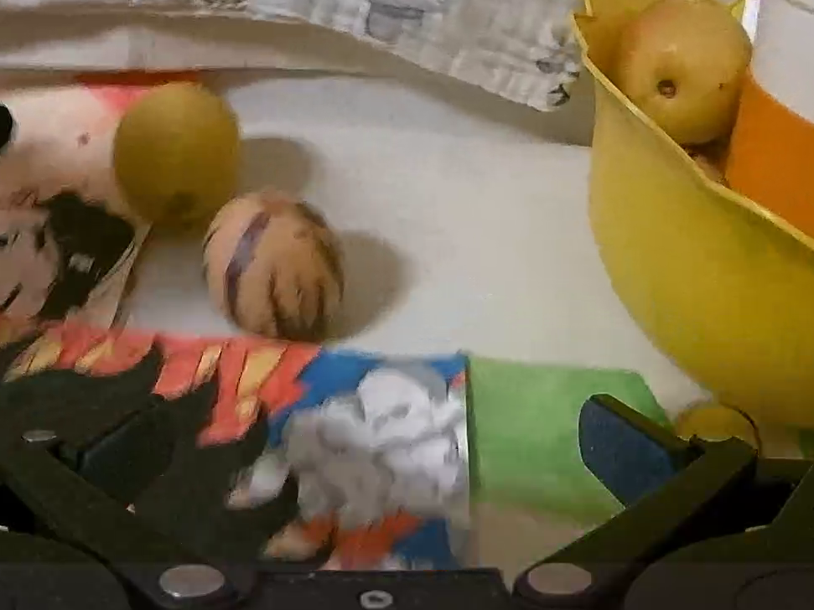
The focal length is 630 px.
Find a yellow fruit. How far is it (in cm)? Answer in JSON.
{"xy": [176, 142], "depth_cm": 22.7}
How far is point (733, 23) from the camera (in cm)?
19.1
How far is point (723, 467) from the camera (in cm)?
7.6
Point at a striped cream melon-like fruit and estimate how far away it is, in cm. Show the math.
Pixel: (269, 251)
Endpoints: (273, 190), (273, 337)
Size in the image = 337 - 190 = 147 px
Physical size ≈ 4.8 cm
Distance from the camera = focal length × physical size / size in the image = 630 × 4.8 / 147 = 20.6 cm
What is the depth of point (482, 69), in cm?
26.6
